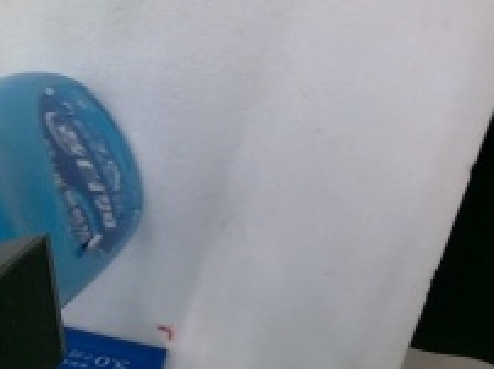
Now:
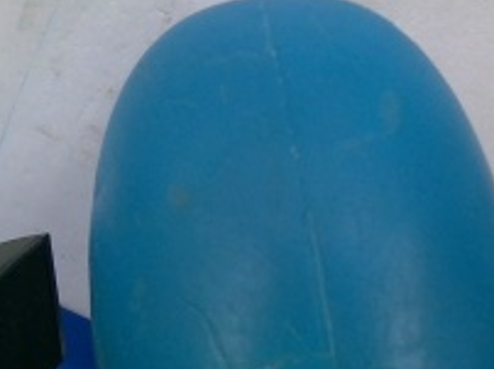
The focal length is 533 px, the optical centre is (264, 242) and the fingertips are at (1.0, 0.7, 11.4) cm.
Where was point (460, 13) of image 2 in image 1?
[196, 17]
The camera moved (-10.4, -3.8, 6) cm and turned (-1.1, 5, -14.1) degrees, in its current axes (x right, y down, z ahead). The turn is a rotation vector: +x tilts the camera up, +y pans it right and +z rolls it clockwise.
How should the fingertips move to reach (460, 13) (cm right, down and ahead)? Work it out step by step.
Same point in image 1: (196, 17)
Lens distortion: small
Corrected for the turn = (196, 17) rotated by (1.1, -5, 14.1) degrees = (207, -13)
Shift in x = 207 - 460 = -253 px
Pixels from centre = 207 - 264 = -57 px
Depth = (focal length * move right - pixels from centre * move ahead) / shift = (533 * (-10.4) - (-57) * 6) / (-253) = (-5543.2 - (-342)) / (-253) = -5201.2 / (-253) = 20.6 cm
Right of the camera = (x - centre x) * depth / focal length = (460 - 264) * 20.6 / 533 = 7.6 cm
Down from the camera = (y - centre y) * depth / focal length = (13 - 242) * 20.6 / 533 = -8.9 cm
Offset = (right, down, depth) - fingertips = (7.6, -8.9, 20.6) - (1.0, 0.7, 11.4) = (6.6, -9.6, 9.2) cm
Is that point where the fingertips would close? no
